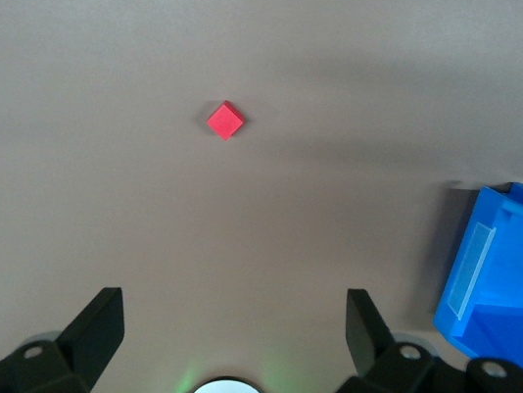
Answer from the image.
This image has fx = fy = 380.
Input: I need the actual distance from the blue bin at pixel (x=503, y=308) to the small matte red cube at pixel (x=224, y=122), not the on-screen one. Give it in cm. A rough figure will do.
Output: Around 56 cm
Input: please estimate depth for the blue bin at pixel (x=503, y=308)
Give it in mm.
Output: Around 634 mm
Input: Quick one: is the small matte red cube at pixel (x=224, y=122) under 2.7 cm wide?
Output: No
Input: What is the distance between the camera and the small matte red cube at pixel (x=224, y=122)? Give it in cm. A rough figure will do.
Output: Around 50 cm
